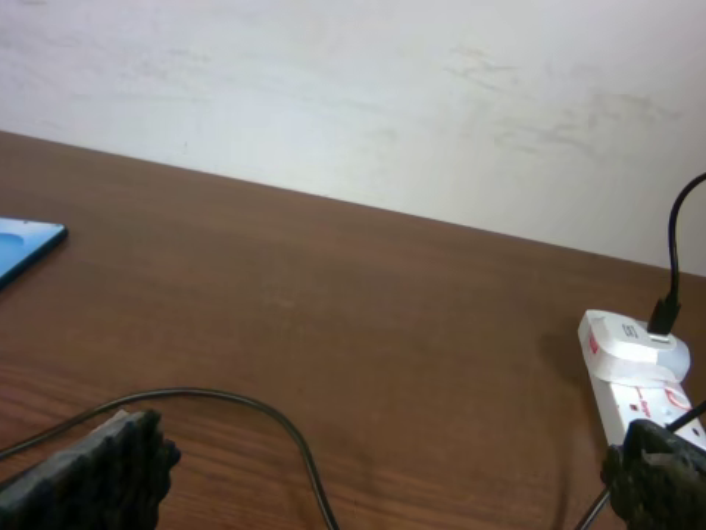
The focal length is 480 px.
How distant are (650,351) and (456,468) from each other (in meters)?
0.165

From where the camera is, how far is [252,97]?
605 millimetres

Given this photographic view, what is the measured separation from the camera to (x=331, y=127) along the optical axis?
60.0 cm

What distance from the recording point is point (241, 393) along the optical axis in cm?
33.0

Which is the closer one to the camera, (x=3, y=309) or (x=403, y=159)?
(x=3, y=309)

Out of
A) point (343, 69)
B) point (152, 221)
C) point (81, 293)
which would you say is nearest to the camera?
point (81, 293)

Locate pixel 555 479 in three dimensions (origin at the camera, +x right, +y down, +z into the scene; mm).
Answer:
(129, 136, 292)

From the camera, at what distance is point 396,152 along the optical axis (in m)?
0.596

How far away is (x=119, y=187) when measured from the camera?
593 mm

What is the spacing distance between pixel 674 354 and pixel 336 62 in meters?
0.460

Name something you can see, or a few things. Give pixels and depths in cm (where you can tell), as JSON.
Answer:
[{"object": "white adapter", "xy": [636, 346], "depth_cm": 32.6}, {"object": "cable", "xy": [227, 395]}, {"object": "socket", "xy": [650, 396], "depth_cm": 32.6}]

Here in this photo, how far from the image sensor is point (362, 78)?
564 mm

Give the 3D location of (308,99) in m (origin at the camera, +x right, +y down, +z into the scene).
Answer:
(-0.053, -0.203, 0.590)

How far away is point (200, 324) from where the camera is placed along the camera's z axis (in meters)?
0.389

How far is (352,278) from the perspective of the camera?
18.70 inches

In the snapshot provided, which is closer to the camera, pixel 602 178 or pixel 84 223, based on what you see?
pixel 84 223

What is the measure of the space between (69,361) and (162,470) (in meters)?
0.289

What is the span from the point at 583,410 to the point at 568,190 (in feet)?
1.030
